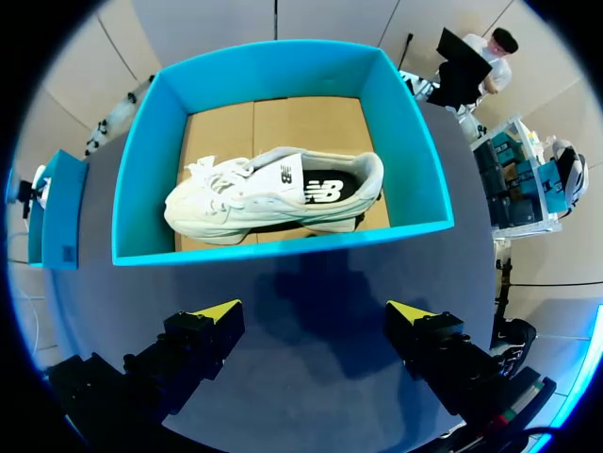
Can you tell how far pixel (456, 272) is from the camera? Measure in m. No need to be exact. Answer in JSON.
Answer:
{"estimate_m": 0.32}
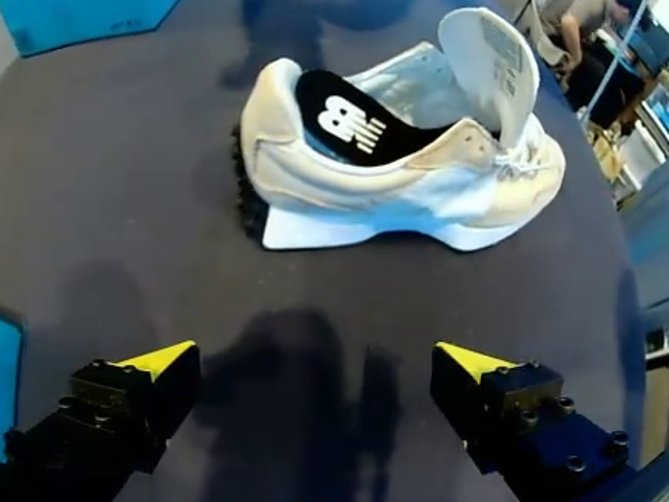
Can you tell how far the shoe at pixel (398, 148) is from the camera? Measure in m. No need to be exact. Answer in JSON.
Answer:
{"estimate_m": 0.21}
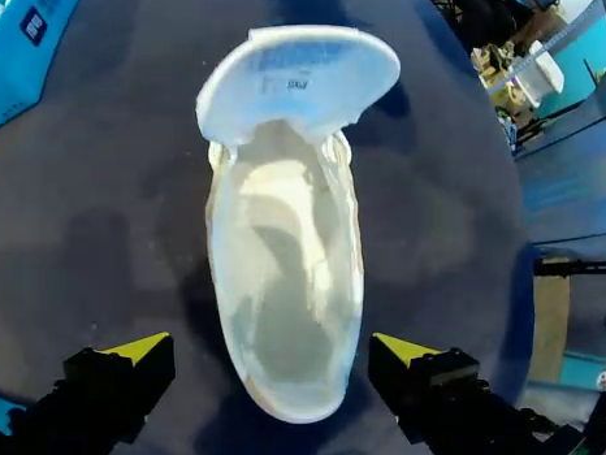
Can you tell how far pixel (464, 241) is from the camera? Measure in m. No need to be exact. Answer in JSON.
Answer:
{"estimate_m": 0.27}
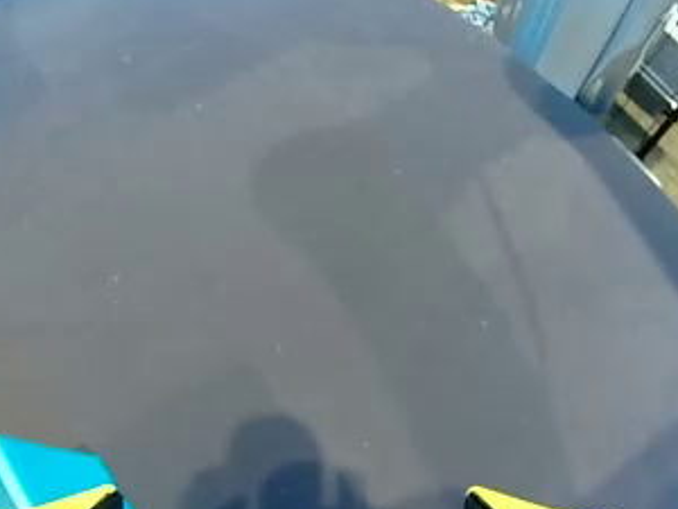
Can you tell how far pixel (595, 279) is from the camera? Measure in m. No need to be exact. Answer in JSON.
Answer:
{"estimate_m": 0.42}
